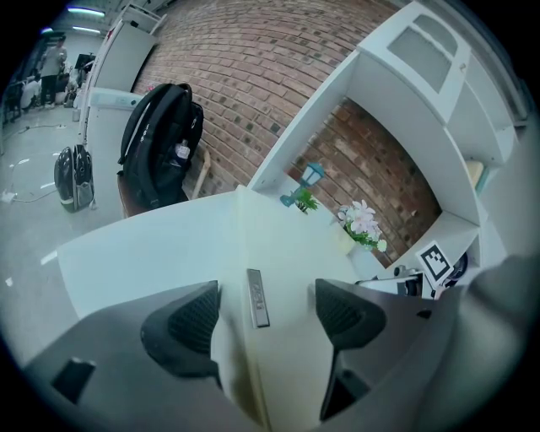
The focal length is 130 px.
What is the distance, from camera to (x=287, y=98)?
18.87 inches

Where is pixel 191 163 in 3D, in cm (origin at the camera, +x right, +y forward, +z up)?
(-39.3, 55.4, 26.8)

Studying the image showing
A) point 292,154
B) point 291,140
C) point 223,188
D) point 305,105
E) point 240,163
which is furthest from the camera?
point 223,188

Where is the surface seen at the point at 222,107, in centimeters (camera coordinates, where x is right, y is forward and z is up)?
(-27.3, 58.0, 63.2)

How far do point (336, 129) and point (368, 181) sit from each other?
11.05 inches

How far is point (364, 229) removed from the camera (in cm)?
32.5

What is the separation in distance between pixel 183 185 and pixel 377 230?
3.740ft

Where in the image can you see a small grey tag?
(256, 296)

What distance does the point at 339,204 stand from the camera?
0.572 meters

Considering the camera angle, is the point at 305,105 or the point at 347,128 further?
the point at 347,128

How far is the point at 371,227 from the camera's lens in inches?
13.18

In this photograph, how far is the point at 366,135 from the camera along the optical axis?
432 millimetres

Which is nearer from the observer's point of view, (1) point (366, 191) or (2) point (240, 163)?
(1) point (366, 191)

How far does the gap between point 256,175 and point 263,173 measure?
0.070ft

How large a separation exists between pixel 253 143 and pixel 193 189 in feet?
1.709

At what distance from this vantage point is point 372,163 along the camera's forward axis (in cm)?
46.3

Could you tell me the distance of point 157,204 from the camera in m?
0.463

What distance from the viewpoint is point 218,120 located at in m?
0.611
